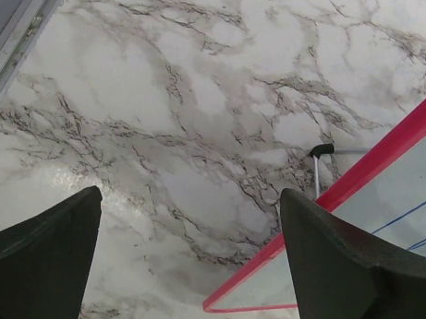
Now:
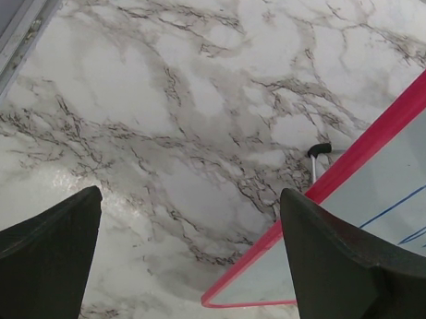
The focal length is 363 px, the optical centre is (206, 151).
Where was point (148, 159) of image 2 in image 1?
[149, 157]
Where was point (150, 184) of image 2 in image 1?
[151, 183]
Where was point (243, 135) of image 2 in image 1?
[245, 134]
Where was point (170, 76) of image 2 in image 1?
[172, 73]
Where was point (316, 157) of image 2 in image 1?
[319, 157]
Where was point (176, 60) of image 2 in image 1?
[177, 57]
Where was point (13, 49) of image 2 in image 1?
[13, 46]
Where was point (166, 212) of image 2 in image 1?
[168, 211]
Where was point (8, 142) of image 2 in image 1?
[8, 140]
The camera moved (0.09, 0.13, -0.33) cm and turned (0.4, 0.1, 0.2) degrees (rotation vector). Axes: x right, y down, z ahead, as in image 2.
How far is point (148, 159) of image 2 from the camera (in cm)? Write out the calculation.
Match in image 1: (149, 157)
Lens distortion: small
Corrected for the turn = (149, 157) rotated by (-0.4, -0.1, -0.2) degrees = (148, 160)
Parallax in y = 160 - 159 = 1 px, too small to triangulate
Depth ≈ 33.3 cm
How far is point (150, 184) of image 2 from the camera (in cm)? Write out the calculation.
Match in image 1: (151, 183)
Lens distortion: small
Corrected for the turn = (151, 183) rotated by (-0.4, -0.1, -0.2) degrees = (150, 186)
Parallax in y = 186 - 184 = 2 px, too small to triangulate
Depth ≈ 32.9 cm
